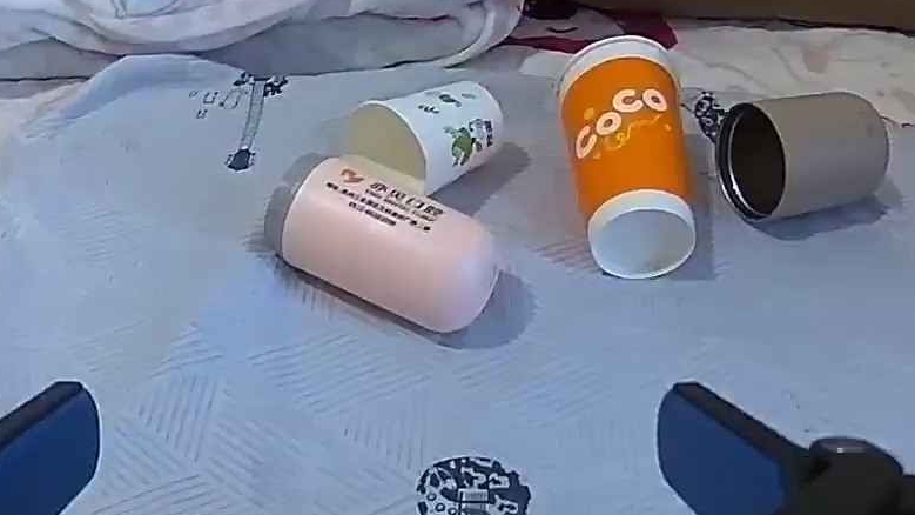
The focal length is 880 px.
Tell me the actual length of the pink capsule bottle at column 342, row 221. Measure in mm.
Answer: Approximately 122 millimeters
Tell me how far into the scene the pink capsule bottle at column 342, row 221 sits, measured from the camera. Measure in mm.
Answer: Approximately 439 millimeters
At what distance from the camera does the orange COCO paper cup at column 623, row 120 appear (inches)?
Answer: Approximately 19.4 inches
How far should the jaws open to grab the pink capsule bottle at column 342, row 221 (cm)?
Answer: Approximately 6.0 centimeters
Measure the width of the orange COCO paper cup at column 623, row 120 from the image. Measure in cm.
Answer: Approximately 6.8 centimeters
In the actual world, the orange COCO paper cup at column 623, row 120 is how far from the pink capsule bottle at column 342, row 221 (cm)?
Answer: Approximately 17.8 centimeters
